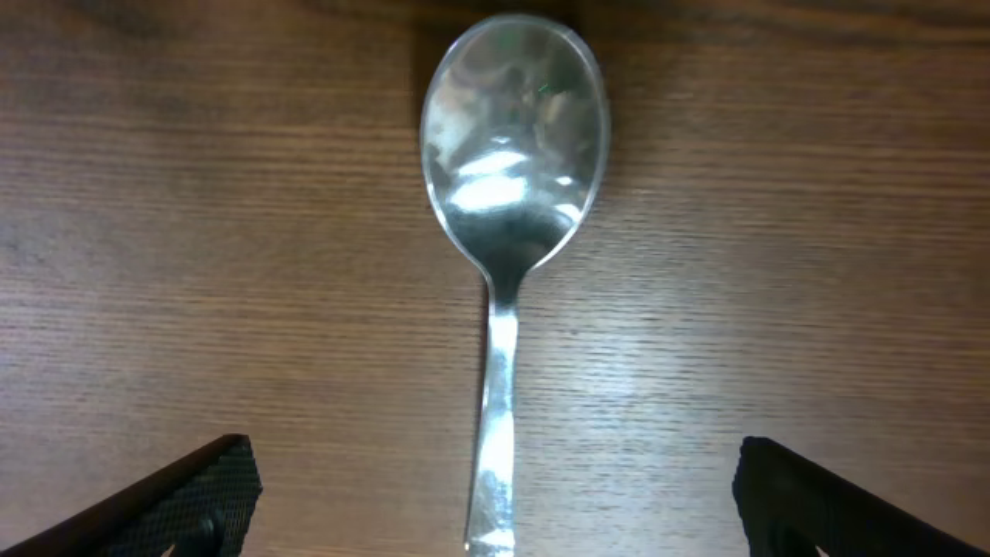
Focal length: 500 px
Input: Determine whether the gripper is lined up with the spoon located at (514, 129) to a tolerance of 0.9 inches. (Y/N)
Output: N
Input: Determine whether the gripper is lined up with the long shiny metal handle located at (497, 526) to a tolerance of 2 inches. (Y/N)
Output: N
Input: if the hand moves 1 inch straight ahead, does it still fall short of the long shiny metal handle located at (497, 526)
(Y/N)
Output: Y
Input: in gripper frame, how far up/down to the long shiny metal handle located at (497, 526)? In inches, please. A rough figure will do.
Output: down 3 inches
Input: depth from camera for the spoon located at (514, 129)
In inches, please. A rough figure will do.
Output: 4 inches
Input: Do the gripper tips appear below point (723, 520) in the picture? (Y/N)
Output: N
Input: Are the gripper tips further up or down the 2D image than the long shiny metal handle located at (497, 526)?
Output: up
